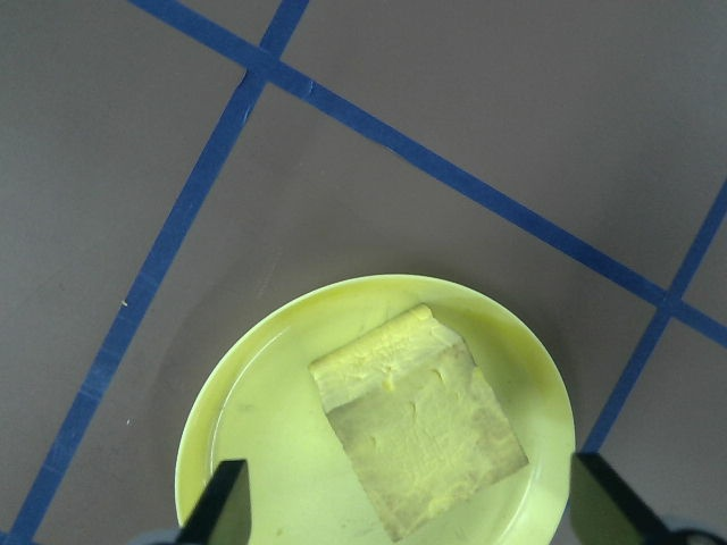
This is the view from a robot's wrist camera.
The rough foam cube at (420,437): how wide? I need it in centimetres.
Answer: 6
